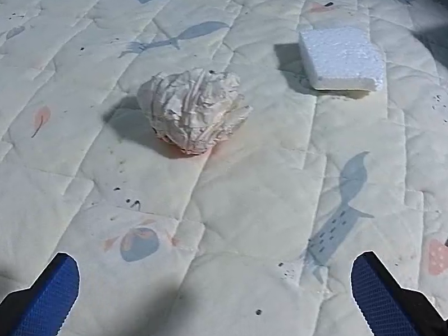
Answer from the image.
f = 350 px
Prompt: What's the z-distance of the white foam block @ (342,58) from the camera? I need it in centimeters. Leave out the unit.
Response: 25.1

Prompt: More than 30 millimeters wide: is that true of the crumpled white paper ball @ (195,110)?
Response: yep

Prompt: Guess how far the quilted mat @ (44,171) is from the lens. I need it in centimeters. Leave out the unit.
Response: 21.5

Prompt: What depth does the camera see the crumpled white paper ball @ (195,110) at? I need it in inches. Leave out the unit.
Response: 7.6

